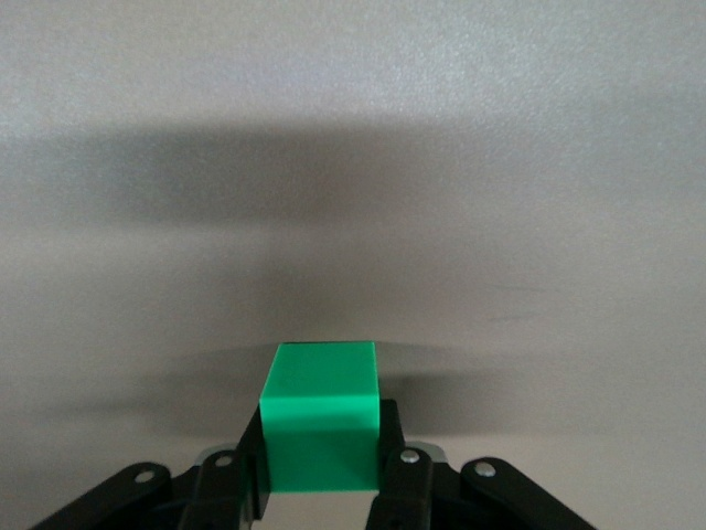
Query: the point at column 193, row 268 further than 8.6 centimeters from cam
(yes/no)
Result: yes
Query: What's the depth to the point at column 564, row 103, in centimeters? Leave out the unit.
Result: 12.7
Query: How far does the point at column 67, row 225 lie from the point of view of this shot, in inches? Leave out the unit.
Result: 5.6
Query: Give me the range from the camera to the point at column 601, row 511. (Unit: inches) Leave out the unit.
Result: 6.9
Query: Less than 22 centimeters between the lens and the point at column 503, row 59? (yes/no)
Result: yes
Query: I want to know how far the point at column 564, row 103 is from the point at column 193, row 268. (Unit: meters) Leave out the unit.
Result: 0.130
